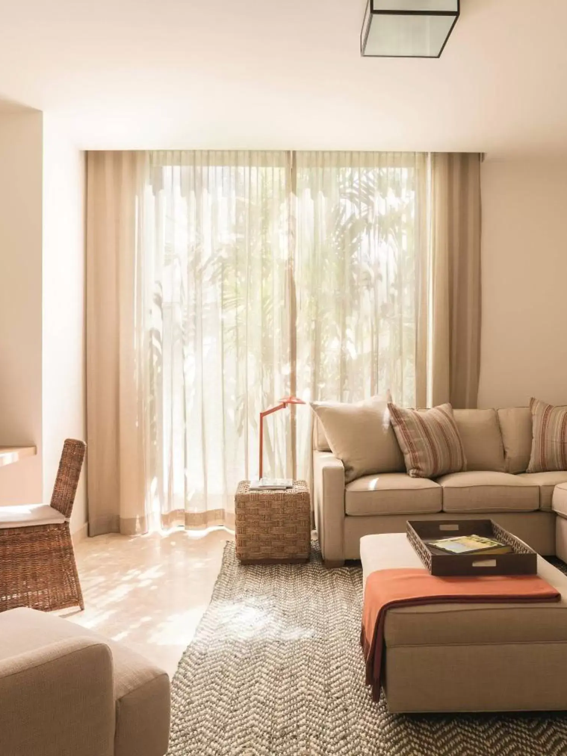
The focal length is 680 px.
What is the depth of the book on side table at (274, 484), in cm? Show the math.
Opposite edges: (249, 484), (293, 484)
Physical size: about 27.3 cm
Size in the image = 293 - 249 = 44 px
Distance = focal length * physical size / size in the image = 680 * 27.3 / 44 = 421.9 cm
